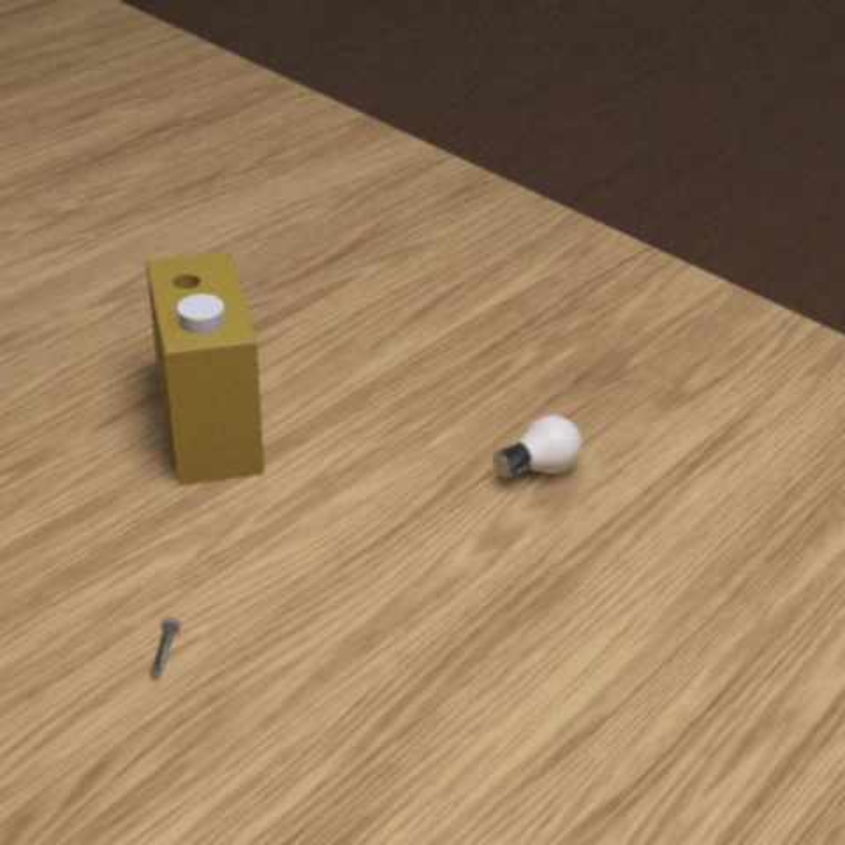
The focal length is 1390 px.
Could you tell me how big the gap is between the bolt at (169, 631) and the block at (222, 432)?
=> Roughly 3.0 inches
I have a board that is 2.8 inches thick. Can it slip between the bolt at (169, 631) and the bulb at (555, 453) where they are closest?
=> Yep
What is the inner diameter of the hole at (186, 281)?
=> Roughly 0.4 inches
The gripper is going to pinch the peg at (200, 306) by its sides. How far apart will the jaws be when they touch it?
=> Roughly 0.7 inches
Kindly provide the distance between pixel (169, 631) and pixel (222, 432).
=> Roughly 3.6 inches
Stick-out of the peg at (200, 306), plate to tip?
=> Roughly 0.3 inches
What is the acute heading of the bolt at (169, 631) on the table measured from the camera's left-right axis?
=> Roughly 85°
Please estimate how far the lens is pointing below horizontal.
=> Roughly 38°
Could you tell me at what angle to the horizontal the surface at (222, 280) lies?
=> Roughly 0°
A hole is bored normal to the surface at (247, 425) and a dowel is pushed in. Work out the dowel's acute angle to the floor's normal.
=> Roughly 90°
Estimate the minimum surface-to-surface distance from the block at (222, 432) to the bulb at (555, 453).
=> Roughly 3.7 inches
